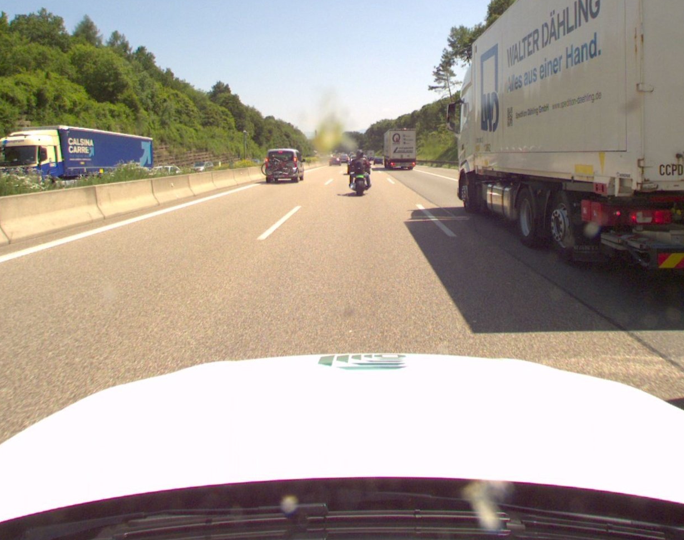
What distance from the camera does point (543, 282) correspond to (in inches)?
246

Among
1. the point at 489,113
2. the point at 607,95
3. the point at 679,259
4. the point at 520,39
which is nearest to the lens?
the point at 679,259

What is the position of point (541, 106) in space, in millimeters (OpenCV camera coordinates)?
(2859, -2275, 7304)

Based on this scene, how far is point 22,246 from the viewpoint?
9.49 meters

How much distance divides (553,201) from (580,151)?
135cm

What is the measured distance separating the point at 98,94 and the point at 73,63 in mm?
5433

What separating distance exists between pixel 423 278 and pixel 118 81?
7658 centimetres

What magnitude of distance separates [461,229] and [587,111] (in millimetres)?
4704

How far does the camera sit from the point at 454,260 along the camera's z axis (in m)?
7.61

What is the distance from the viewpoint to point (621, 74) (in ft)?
16.3

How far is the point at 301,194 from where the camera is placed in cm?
2056

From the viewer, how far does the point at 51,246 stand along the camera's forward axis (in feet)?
31.0

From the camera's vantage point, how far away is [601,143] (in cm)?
556

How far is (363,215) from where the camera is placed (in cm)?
1299

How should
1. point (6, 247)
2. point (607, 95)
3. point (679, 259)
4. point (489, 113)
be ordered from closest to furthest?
1. point (679, 259)
2. point (607, 95)
3. point (6, 247)
4. point (489, 113)

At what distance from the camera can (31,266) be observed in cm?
789

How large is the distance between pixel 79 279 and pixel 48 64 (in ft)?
210

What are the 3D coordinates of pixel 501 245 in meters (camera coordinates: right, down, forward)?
(2.58, -0.40, 8.72)

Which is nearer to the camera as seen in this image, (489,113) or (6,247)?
(6,247)

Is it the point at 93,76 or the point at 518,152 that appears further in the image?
the point at 93,76

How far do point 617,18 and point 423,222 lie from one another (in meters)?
6.93

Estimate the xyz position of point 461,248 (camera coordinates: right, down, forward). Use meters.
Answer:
(1.88, -0.35, 8.46)

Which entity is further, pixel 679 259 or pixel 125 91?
pixel 125 91
